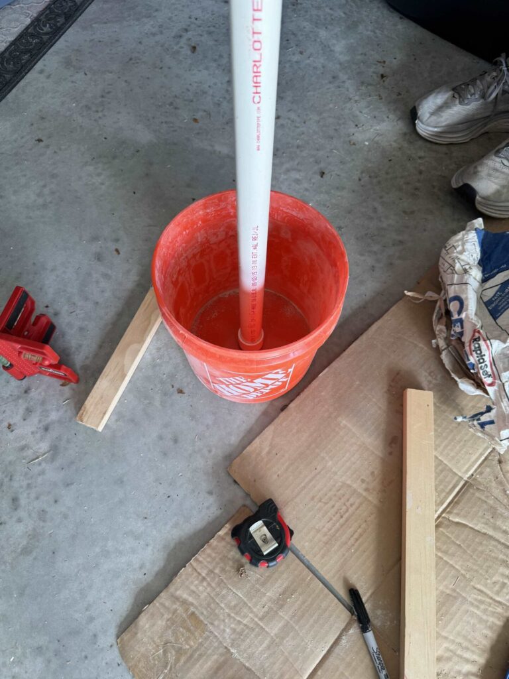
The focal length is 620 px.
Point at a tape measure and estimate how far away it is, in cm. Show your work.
Location: (263, 536)
Edges: (259, 567), (269, 498)
Apparent size = √((269 − 259)² + (567 − 498)²) = 70 px
True size ≈ 8.5 cm
Depth = focal length × true size ÷ apparent size = 620 × 8.5 ÷ 70 = 75.3 cm
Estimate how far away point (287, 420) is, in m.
0.848
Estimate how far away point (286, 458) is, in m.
0.825
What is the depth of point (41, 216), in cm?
101.8
